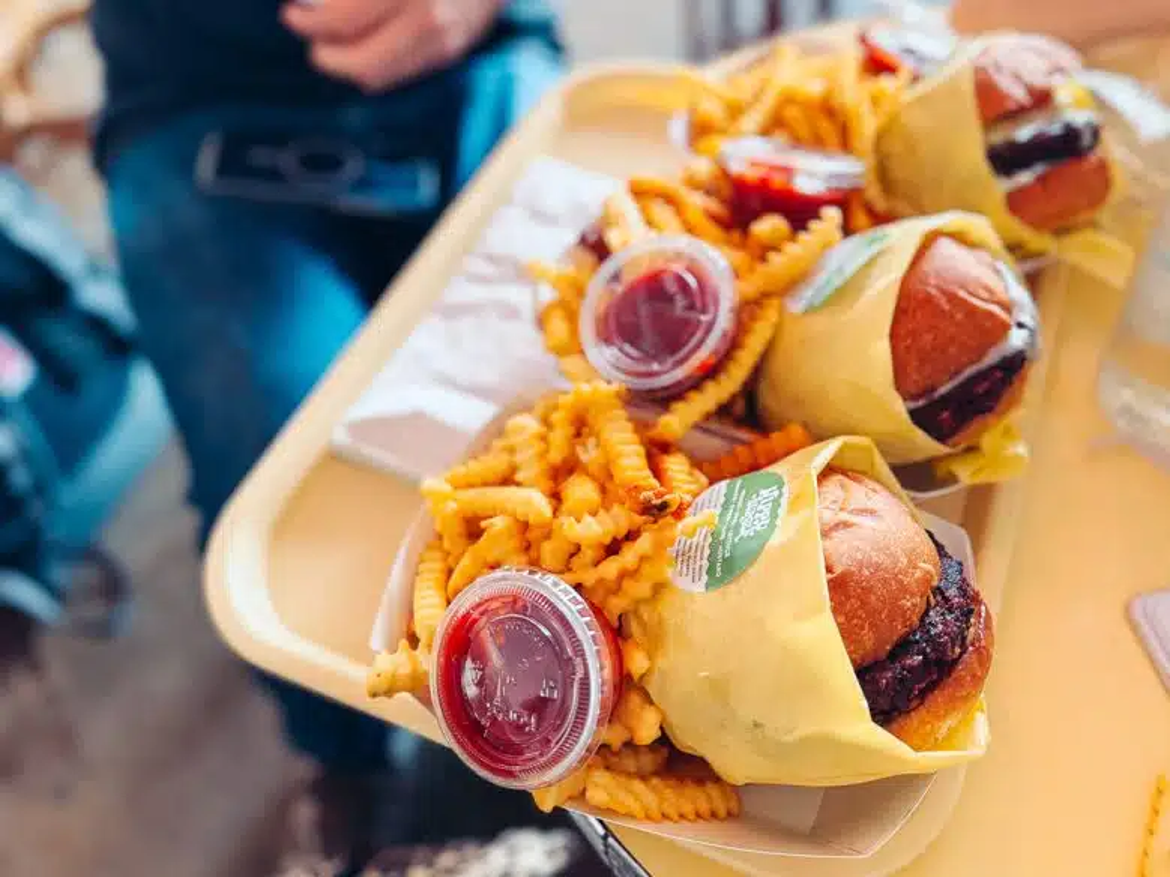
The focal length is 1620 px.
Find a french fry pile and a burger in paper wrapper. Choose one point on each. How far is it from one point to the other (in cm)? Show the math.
French fry pile: at (597, 547), depth ~ 53.5 cm
Burger in paper wrapper: at (820, 631), depth ~ 50.4 cm
Offset in the image plane ~ 7.3 cm
Depth offset = 53.5 - 50.4 = 3.1 cm
Straight-line distance = sqrt(offset in the image plane**2 + depth offset**2) = sqrt(7.3**2 + 3.1**2) = 7.9 cm
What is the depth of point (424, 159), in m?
0.893
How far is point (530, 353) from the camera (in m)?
0.698
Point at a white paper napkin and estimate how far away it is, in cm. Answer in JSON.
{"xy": [473, 332], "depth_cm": 71.0}
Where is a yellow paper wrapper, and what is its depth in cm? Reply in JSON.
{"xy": [783, 656], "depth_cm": 50.7}
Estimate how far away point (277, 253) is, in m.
0.847
